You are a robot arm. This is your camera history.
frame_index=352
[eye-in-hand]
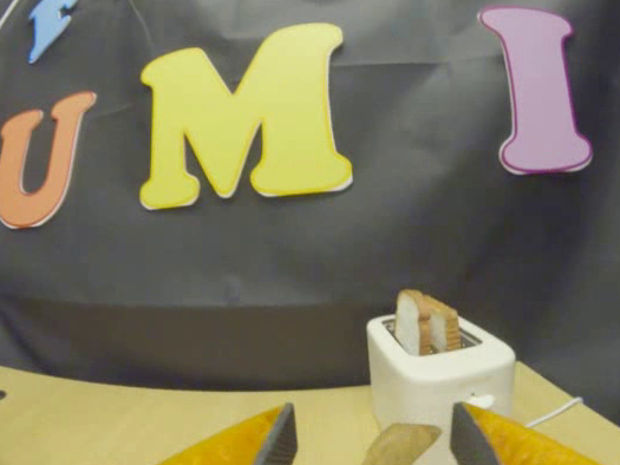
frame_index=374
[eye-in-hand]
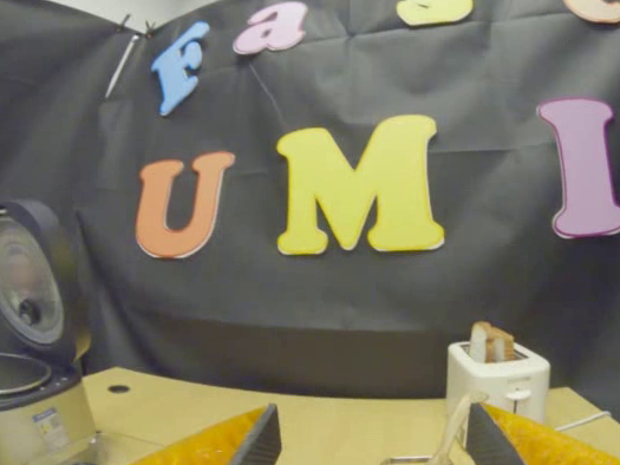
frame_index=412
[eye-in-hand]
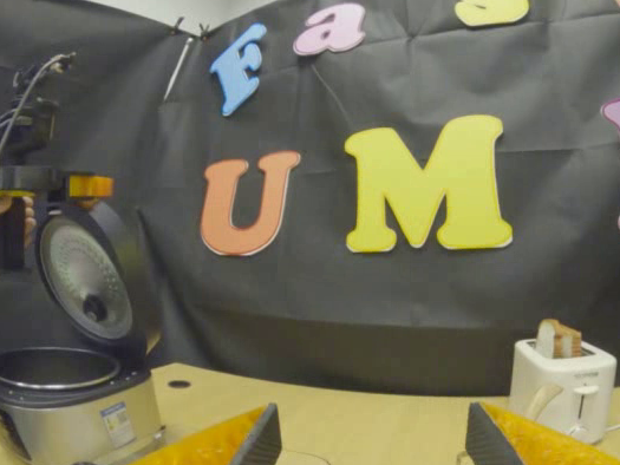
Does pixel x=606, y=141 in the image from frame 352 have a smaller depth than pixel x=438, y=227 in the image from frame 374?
Yes

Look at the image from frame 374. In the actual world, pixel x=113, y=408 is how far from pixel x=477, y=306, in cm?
76.0

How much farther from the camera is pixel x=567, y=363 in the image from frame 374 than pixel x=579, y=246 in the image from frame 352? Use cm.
11.2

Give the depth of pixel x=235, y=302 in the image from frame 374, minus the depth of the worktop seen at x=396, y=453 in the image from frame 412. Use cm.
39.2

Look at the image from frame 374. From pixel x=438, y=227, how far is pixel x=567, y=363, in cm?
39.2

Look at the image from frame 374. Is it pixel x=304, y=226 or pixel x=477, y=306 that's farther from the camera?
pixel x=304, y=226

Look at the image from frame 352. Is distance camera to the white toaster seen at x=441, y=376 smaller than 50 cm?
Yes

